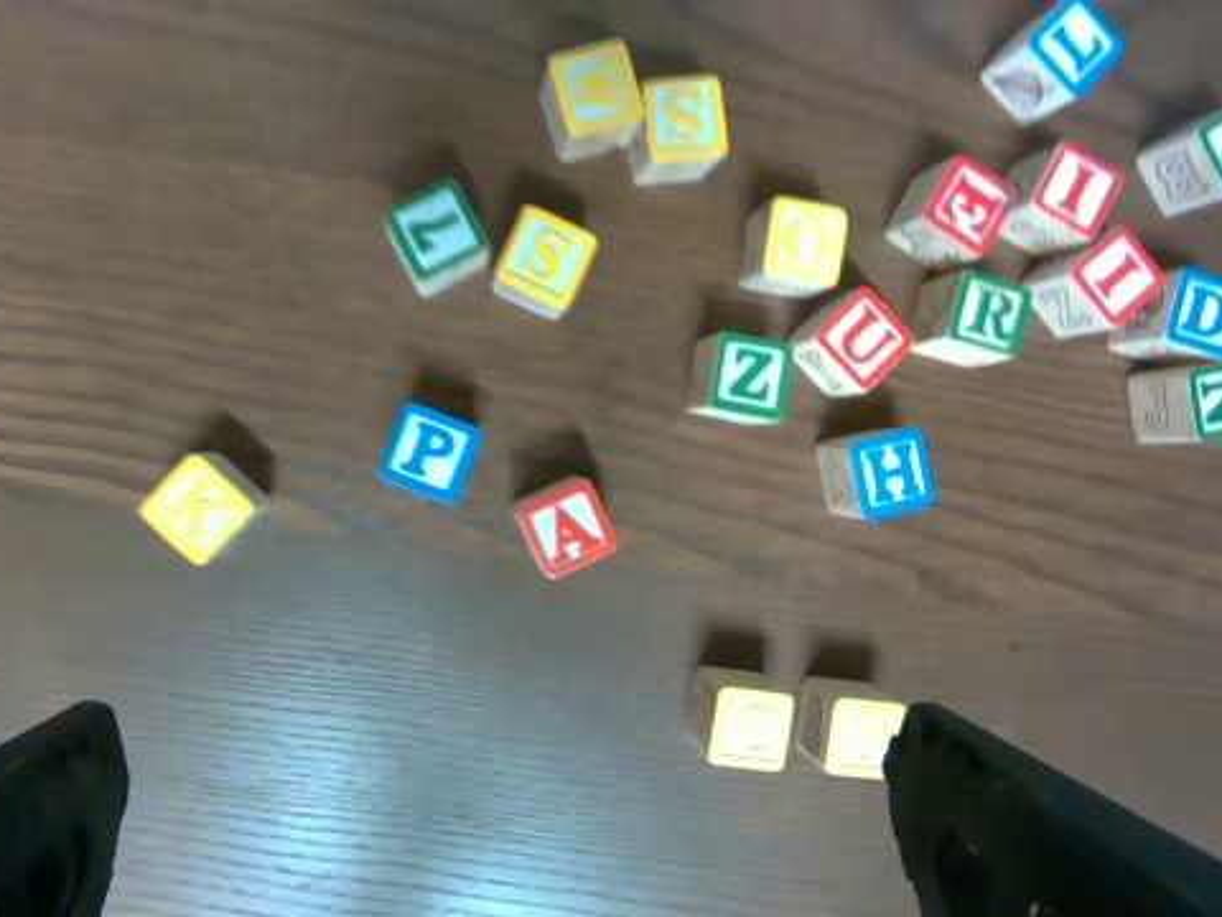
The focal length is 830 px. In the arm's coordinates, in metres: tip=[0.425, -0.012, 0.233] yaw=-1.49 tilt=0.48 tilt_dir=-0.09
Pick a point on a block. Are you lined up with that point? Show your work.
Block: at (202, 508)
Spot straight below the gripper: (441, 549)
Offset right in the picture ≈ -0.087 m
Offset up in the picture ≈ 0.017 m
Picture right, in the arm's axes = (cos(yaw), sin(yaw)) = (cos(-1.49), sin(-1.49)) = (0.081, -0.997)
Picture up, in the arm's axes = (-sin(yaw), cos(yaw)) = (0.997, 0.081)
Move = offset right × picture right + offset up × picture up = -0.087 × (0.081, -0.997) + 0.017 × (0.997, 0.081) = (0.010, 0.088) m
Goal = tip + move = (0.425, -0.012) + (0.010, 0.088) = (0.435, 0.076) m
Distance to move = √(0.010² + 0.088²) = 0.089 m
Lined up (within 0.02 m)? 0.089 ≥ 0.02, so no
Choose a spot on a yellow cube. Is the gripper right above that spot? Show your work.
Yellow cube: at (795, 230)
Spot straight below the gripper: (441, 549)
Offset right in the picture ≈ 0.132 m
Offset up in the picture ≈ 0.125 m
Picture right, in the arm's axes = (cos(yaw), sin(yaw)) = (cos(-1.49), sin(-1.49)) = (0.081, -0.997)
Picture up, in the arm's axes = (-sin(yaw), cos(yaw)) = (0.997, 0.081)
Move = offset right × picture right + offset up × picture up = 0.132 × (0.081, -0.997) + 0.125 × (0.997, 0.081) = (0.135, -0.121) m
Goal = tip + move = (0.425, -0.012) + (0.135, -0.121) = (0.560, -0.133) m
Distance to move = √(0.135² + (-0.121)²) = 0.181 m
Lined up (within 0.02 m)? 0.181 ≥ 0.02, so no
